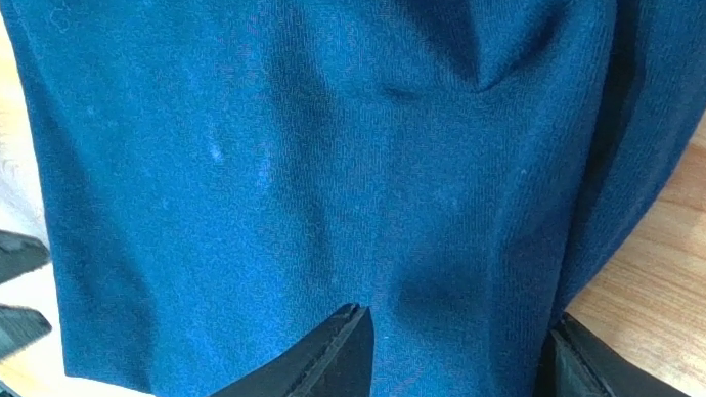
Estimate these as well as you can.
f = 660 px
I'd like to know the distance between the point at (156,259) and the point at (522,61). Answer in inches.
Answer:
5.9 inches
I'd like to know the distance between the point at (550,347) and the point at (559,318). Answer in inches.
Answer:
0.4 inches
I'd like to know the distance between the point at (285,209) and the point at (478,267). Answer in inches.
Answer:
2.2 inches
